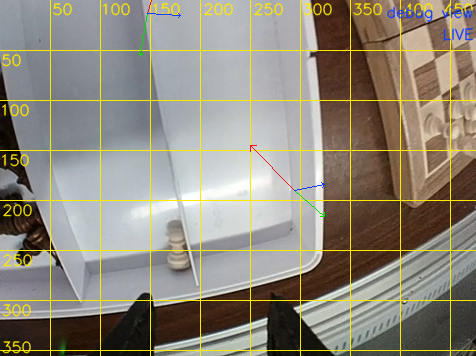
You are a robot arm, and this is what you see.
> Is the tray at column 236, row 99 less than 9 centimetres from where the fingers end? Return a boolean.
false
